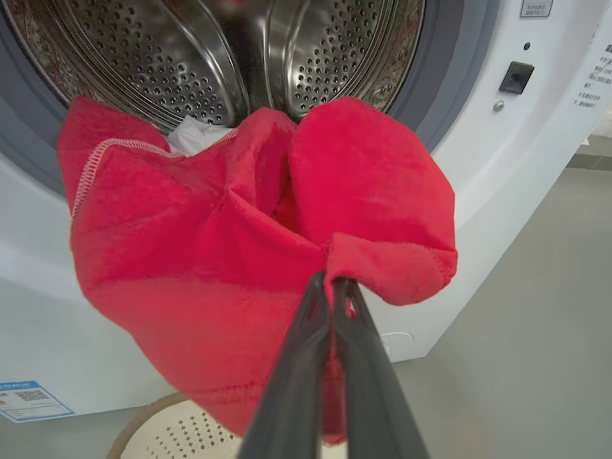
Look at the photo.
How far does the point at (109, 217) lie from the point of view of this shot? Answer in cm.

17.3 cm

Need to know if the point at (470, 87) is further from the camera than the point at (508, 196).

No

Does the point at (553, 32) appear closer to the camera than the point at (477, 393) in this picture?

Yes

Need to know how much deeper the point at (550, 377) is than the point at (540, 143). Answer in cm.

28.7 cm

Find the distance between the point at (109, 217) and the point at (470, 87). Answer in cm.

23.7 cm

